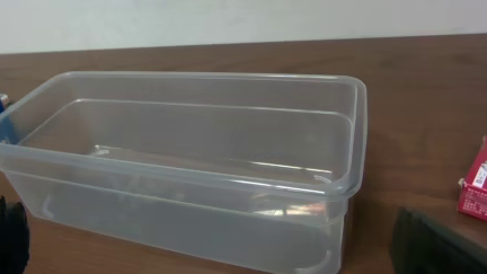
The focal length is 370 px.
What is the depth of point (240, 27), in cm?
63.0
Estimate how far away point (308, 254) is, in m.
0.234
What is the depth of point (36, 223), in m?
0.351
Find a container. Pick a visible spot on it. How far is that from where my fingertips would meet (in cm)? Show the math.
Where the fingertips would meet: at (207, 235), depth ≈ 9.5 cm
Container: at (125, 131), depth ≈ 40.4 cm
Forward = object depth − fingertip depth = 40.4 − 9.5 = 30.9 cm
Right of the fingertips ≈ -9.1 cm
Down from the fingertips ≈ -0.1 cm
Total distance = √(forward² + right² + down²) = √(30.9² + (-9.1)² + (-0.1)²) = 32.2 cm
